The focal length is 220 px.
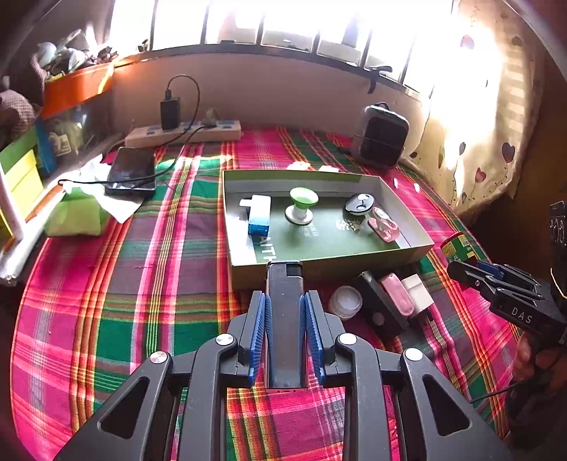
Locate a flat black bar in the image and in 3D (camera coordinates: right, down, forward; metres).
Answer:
(284, 312), at (0.001, 0.039, 0.114)

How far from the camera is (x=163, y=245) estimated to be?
20.4 centimetres

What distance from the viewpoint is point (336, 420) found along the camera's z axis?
0.389 ft

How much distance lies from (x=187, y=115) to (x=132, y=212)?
37.8 centimetres

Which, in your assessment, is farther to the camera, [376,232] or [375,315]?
[376,232]

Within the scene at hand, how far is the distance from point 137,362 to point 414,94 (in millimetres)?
833

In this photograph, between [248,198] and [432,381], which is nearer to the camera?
[432,381]

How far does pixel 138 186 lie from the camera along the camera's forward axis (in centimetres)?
23.7

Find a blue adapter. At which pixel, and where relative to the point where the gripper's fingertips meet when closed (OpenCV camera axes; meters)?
[259, 215], offset (-0.025, -0.063, 0.101)

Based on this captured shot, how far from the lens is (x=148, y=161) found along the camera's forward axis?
11.63 inches

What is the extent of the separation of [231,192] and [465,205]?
0.66 meters

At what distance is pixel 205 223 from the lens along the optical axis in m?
0.23

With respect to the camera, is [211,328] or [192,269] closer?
[211,328]

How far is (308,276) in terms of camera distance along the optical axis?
193mm

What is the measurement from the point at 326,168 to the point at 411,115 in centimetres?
44.1

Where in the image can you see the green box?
(408, 245)

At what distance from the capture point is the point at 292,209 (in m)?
0.27

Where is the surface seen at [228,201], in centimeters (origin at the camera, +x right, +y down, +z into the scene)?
(-6.7, -4.9, 26.3)

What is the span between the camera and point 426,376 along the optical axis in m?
0.05

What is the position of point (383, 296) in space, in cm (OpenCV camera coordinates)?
(8.9, 4.9, 17.4)
